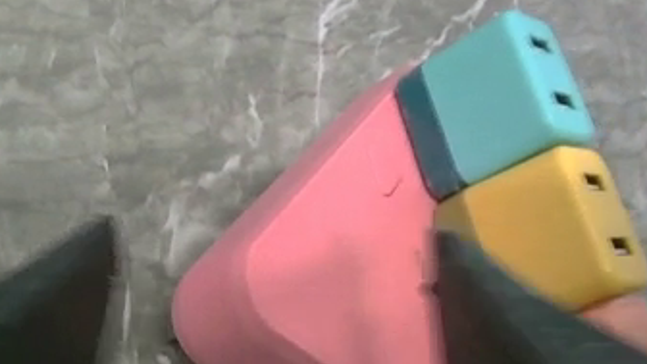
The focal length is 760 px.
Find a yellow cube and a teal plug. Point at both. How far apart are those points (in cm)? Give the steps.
Yellow cube: pixel (551, 220), depth ≈ 19.2 cm
Teal plug: pixel (505, 95), depth ≈ 20.5 cm
Gap in the image plane ≈ 3.4 cm
Depth gap = 20.5 - 19.2 = 1.3 cm
Straight-line distance = sqrt(gap in the image plane^2 + depth gap^2) = sqrt(3.4^2 + 1.3^2) = 3.6 cm
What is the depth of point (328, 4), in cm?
29.3
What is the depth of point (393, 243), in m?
0.202
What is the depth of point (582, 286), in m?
0.185
